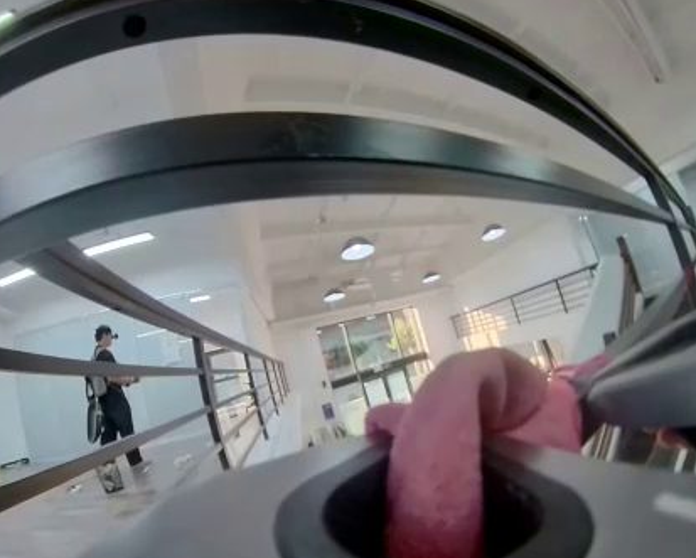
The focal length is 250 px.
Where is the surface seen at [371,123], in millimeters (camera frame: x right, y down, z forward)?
(9, -80, 124)

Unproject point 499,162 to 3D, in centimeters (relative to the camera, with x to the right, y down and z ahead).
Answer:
(9.8, -8.3, 14.5)

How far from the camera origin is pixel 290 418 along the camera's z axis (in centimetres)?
329.5

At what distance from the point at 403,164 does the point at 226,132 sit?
8.3cm

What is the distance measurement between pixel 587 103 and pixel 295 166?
51.9 cm

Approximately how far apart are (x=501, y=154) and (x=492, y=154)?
1.0 cm

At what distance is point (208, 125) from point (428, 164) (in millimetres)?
108

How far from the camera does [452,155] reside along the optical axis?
0.134 metres

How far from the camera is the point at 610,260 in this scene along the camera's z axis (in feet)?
9.090

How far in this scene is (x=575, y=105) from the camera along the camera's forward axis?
252mm

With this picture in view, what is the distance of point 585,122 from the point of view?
0.281 meters

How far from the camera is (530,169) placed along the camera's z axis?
0.155 metres

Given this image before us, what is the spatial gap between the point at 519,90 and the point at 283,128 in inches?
13.20

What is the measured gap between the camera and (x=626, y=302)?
89.24 inches

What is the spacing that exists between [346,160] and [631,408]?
177mm

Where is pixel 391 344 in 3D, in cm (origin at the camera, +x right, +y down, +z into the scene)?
(120.7, 188.3, 704.4)

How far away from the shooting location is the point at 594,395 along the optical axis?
7.9 centimetres

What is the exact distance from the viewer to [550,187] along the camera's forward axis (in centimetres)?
16.3
